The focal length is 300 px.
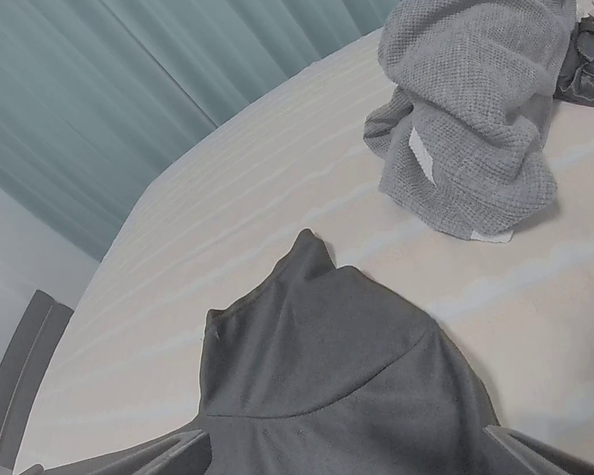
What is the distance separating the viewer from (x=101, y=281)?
78.1 centimetres

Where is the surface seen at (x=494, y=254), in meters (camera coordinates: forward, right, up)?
(0.156, 0.118, -0.007)

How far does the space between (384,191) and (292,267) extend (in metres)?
0.09

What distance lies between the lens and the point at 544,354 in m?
0.10

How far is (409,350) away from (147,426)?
272 mm

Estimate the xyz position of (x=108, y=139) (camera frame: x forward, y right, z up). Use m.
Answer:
(1.567, -1.073, 0.577)

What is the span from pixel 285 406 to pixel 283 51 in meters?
1.38

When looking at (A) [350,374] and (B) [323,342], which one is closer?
(A) [350,374]

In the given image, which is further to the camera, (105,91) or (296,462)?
(105,91)

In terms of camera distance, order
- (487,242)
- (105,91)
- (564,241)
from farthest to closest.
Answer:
(105,91)
(487,242)
(564,241)

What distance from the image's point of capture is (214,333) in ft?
0.76

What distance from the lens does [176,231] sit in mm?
557

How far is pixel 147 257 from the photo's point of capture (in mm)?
586

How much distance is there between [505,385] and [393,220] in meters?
0.15

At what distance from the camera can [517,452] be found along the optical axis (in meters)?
0.05

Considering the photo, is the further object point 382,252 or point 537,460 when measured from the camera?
point 382,252

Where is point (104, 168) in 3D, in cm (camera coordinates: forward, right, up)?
(170.0, -117.8, 45.2)

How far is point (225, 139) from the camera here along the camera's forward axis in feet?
2.85

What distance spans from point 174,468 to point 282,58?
4.696 feet

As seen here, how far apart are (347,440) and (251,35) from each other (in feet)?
4.72

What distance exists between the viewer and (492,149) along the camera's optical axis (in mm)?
150

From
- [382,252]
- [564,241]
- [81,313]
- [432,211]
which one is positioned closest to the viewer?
[564,241]

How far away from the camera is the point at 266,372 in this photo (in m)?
0.19
